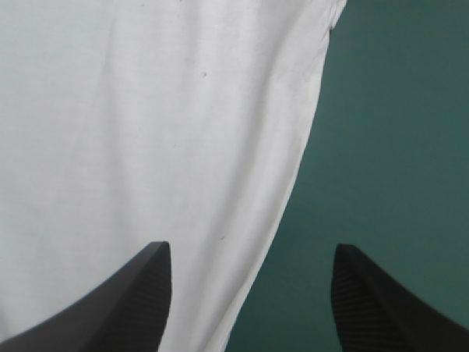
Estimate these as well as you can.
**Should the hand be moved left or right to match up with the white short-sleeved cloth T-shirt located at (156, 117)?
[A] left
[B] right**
[A]

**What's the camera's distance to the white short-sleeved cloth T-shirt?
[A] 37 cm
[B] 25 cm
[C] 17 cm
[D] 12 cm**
[B]

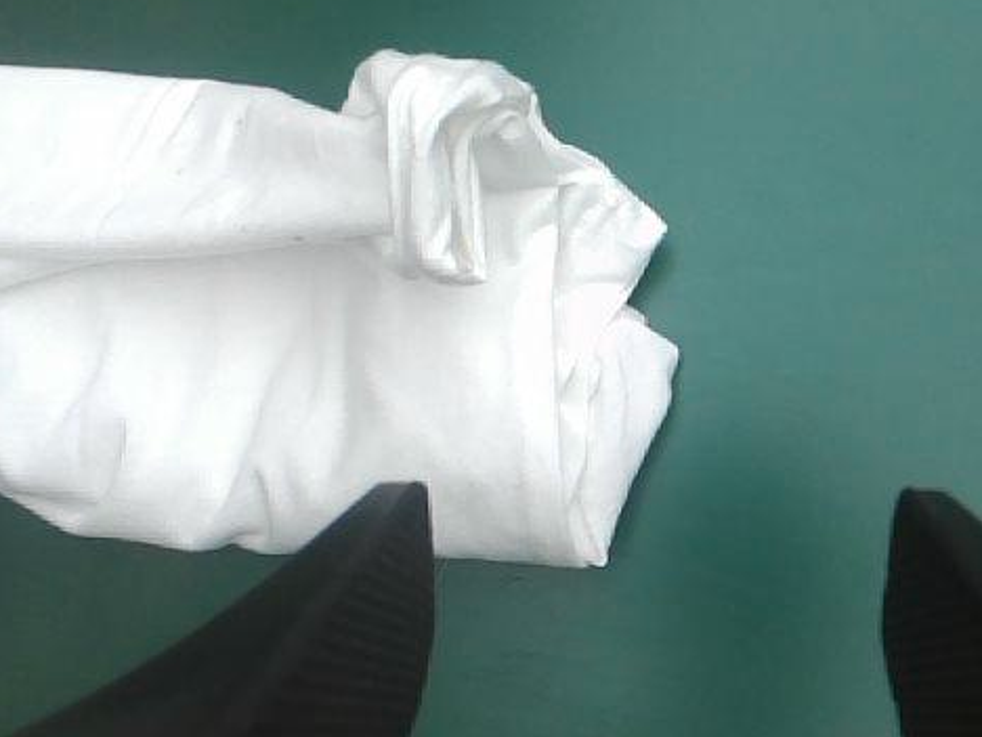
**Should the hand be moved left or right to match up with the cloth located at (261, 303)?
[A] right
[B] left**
[B]

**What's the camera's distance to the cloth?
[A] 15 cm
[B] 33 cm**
[B]

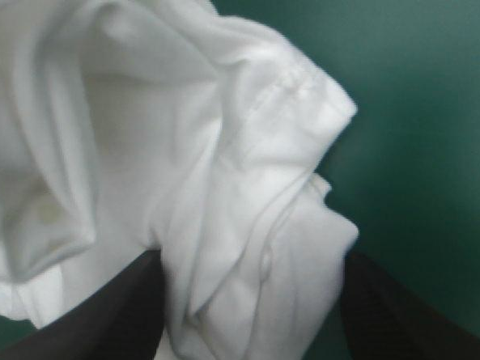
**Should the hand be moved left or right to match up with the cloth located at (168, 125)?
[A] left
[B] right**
[A]

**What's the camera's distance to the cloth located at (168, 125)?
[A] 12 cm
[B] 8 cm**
[A]

